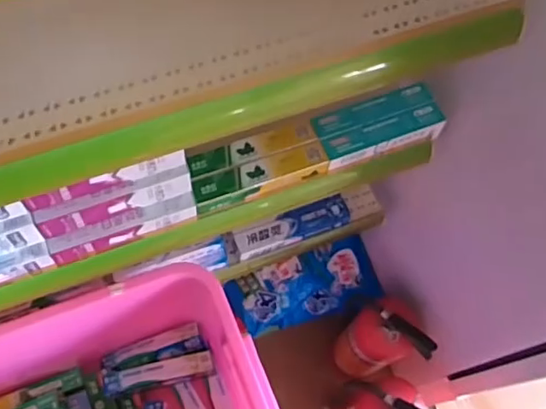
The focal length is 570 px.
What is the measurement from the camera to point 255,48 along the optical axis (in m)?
0.60

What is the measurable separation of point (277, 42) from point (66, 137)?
0.24 meters

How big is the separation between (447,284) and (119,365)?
2.195 feet

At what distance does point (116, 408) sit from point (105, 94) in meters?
0.62

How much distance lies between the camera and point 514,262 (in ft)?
3.44

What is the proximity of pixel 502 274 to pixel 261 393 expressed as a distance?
56.2cm

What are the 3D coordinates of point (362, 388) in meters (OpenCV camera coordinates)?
(0.174, 0.357, 1.095)

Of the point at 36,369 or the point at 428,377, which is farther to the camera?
the point at 428,377

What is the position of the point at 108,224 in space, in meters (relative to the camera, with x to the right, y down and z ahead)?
(-0.218, 0.027, 0.742)

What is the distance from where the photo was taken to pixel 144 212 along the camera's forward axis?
2.465 feet

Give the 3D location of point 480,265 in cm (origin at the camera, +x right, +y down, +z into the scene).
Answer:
(40.0, 11.8, 111.0)

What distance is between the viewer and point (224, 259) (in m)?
1.03

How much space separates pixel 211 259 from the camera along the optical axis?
1017mm

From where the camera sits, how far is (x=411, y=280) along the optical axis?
1237 millimetres

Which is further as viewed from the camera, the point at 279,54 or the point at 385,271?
the point at 385,271

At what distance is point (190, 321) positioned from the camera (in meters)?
0.99

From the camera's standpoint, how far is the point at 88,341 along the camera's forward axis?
3.166 feet

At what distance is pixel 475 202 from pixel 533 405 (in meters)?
0.70

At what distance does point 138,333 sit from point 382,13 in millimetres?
662

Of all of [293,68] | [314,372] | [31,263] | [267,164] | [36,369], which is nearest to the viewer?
[293,68]

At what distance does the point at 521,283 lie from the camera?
41.13 inches

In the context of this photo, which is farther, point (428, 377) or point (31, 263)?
point (428, 377)

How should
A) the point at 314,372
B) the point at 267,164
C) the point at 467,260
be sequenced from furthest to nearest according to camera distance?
the point at 314,372 → the point at 467,260 → the point at 267,164
